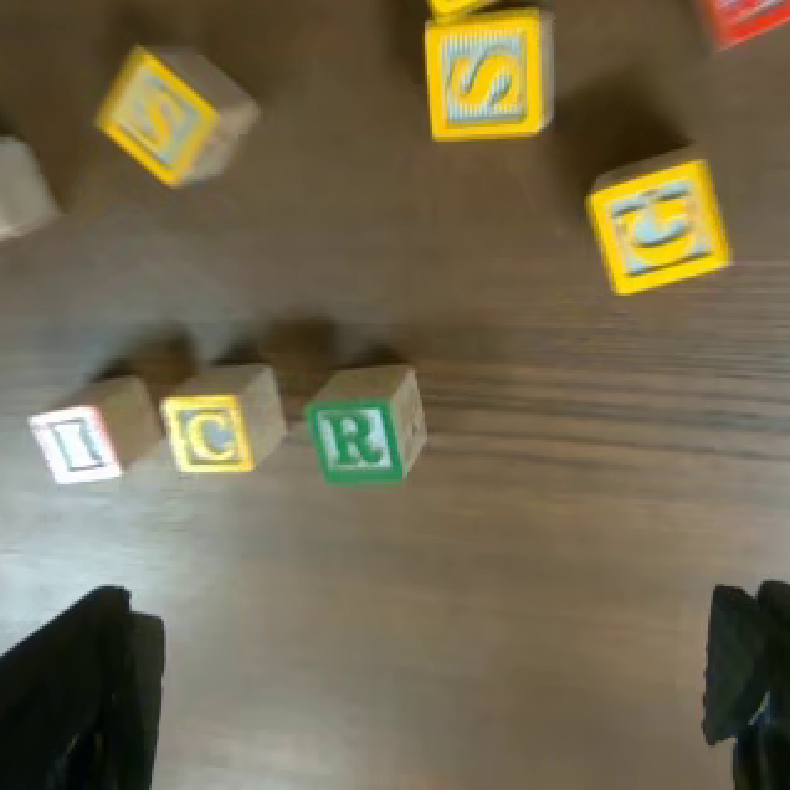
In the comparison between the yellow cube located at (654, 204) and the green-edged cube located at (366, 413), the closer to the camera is the yellow cube.
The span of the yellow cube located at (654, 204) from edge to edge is 0.03 m.
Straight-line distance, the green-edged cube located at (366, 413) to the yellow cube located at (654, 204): 0.11 m.
